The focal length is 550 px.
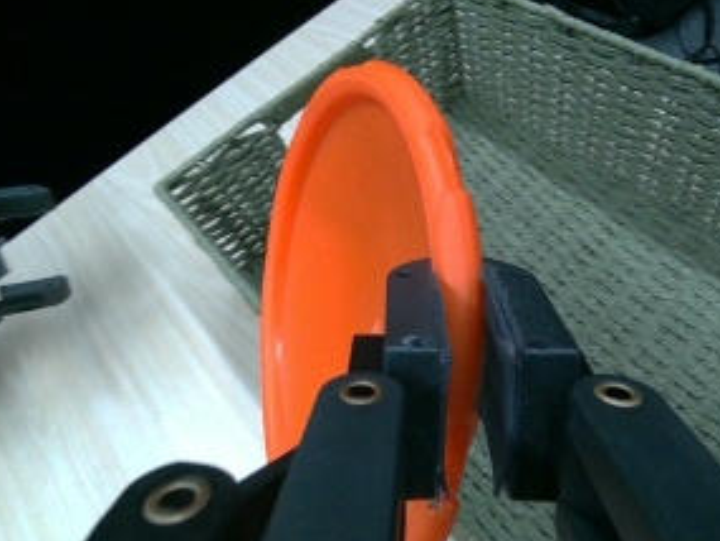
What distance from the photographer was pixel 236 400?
400 mm

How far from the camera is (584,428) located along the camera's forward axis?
6.3cm

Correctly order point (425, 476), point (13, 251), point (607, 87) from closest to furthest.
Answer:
point (425, 476)
point (607, 87)
point (13, 251)

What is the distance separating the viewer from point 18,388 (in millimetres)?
465

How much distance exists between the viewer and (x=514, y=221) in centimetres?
40.3

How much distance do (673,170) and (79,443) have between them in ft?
1.506

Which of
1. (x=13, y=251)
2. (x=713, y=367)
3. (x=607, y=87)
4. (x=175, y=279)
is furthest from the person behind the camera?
(x=13, y=251)

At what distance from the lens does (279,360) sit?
24.7cm

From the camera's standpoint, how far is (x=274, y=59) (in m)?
0.600

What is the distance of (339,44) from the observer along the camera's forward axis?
57.9 cm

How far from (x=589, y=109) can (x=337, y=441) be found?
36.8 cm

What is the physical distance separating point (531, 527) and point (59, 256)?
1.543 feet

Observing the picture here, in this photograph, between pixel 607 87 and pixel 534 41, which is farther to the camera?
pixel 534 41

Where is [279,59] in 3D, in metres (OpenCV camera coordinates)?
(-0.086, -0.228, 0.597)

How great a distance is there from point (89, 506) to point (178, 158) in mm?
322

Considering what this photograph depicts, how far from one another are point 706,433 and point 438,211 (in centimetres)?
28.9

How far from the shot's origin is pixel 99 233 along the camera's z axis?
21.09 inches

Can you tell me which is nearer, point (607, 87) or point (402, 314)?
point (402, 314)

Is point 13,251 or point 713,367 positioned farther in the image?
point 13,251

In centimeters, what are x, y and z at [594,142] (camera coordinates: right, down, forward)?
(17.0, -9.2, 38.4)

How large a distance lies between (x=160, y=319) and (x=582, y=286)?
1.075 ft

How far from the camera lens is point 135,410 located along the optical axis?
0.420 m

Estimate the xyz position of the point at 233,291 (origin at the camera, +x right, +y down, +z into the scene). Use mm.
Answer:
(-100, 17, 450)
